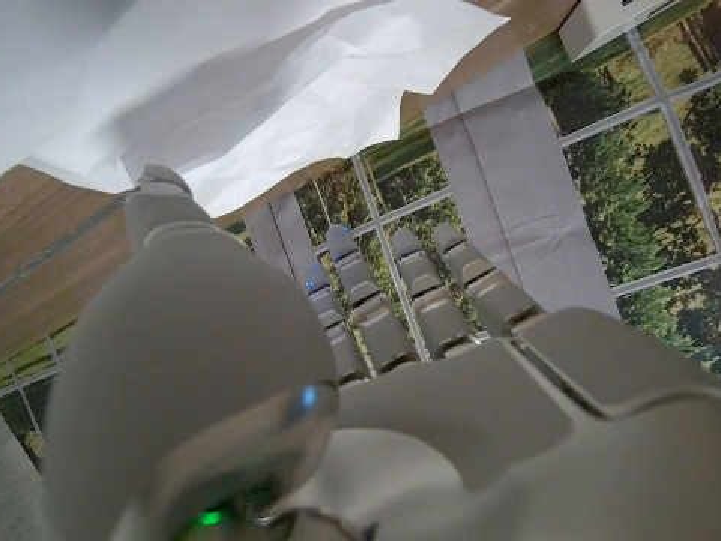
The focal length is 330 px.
(1) How far does the crumpled white paper near (262, 90) lie from the point of view of this shot in centimeters?
Solution: 20 cm
(2) How much distance separates the camera from point (493, 50) in centimeters?
Solution: 41 cm
(3) Would you say point (320, 128) sits under 70 cm away from the camera?
Solution: Yes
(4) What depth does the camera see point (466, 227) at in centimeters?
Solution: 49 cm
(5) depth of point (690, 110)
(Unit: centimeters)
Solution: 42 cm
